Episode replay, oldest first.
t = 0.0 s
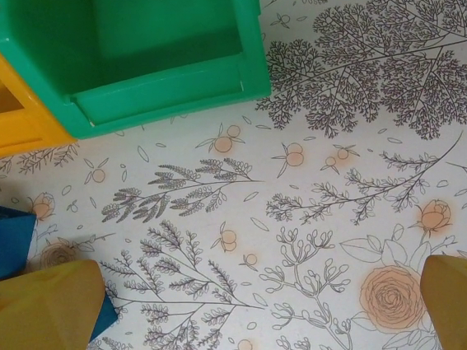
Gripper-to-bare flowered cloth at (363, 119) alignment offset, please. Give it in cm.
right by 6.7 cm; up by 0.4 cm

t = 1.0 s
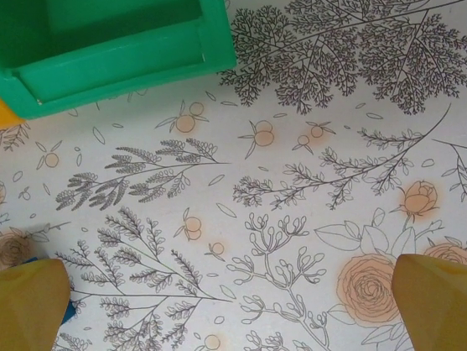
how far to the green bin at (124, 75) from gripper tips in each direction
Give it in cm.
left by 5.2 cm; up by 3.6 cm; forward by 9.6 cm

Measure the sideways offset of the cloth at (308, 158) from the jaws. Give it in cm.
right by 4.7 cm

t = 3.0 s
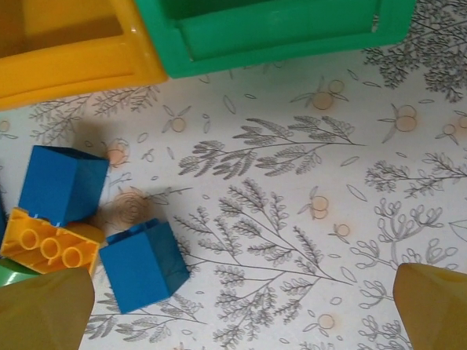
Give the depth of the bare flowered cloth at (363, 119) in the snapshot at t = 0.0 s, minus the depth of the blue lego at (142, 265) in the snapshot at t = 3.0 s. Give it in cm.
4.0 cm

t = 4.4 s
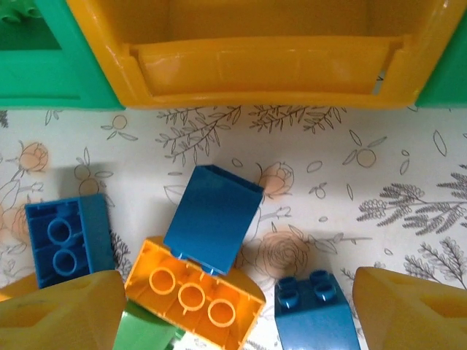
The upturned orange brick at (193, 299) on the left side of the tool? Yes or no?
yes

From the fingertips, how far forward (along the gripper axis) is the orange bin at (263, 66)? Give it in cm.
4.4 cm

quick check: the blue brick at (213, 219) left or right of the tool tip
left

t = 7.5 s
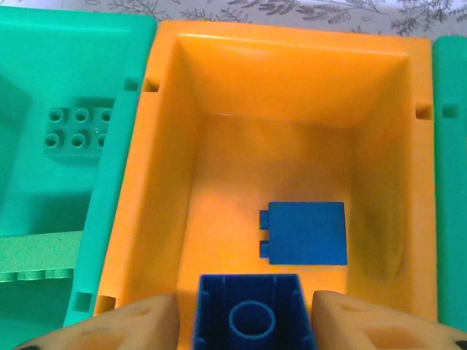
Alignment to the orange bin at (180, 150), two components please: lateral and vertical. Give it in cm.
left by 3.2 cm; up by 1.6 cm

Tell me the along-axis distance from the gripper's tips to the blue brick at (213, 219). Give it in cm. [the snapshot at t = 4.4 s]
3.3 cm

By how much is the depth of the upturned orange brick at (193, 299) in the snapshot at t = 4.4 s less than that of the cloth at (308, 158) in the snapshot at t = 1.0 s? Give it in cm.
5.1 cm

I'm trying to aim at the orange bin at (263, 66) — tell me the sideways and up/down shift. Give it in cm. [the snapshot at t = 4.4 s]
right by 0.9 cm; up by 6.4 cm

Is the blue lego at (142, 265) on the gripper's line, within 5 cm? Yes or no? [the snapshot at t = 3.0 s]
no

